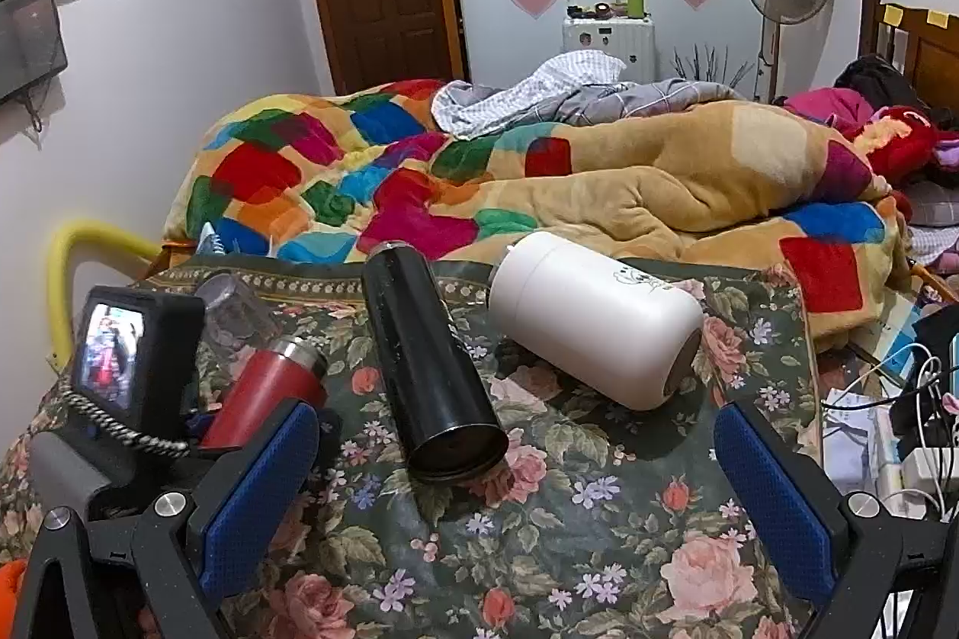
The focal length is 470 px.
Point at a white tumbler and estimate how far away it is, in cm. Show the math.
Location: (596, 316)
Edges: (567, 372), (622, 262)
Size in the image = sqrt((622 - 567)^2 + (372 - 262)^2) = 123 px
True size ≈ 7.8 cm
Distance = focal length * true size / size in the image = 470 * 7.8 / 123 = 29.8 cm
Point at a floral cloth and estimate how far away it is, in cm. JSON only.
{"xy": [592, 599], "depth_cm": 20.7}
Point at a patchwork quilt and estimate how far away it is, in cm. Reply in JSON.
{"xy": [299, 179], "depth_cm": 77.5}
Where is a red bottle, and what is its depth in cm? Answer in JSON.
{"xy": [291, 368], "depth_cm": 26.3}
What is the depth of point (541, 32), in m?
1.901
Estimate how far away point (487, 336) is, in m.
0.370
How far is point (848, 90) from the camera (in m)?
1.009
